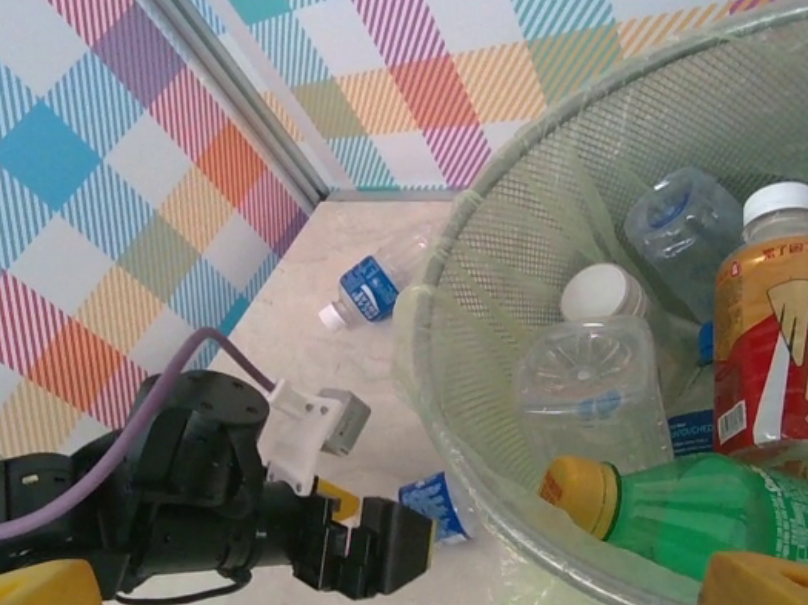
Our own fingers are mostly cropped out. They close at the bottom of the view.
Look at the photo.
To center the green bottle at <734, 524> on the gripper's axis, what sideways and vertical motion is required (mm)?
To center the green bottle at <734, 524> on the tool axis, the gripper moves 112 millimeters to the right and 62 millimeters down.
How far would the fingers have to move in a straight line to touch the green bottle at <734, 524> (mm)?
Estimated at 154 millimeters.
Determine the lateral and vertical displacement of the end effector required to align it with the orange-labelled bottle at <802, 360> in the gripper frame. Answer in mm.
Move the gripper 151 millimeters to the right and 25 millimeters down.
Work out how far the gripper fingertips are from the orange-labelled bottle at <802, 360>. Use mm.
My estimate: 203 millimeters.
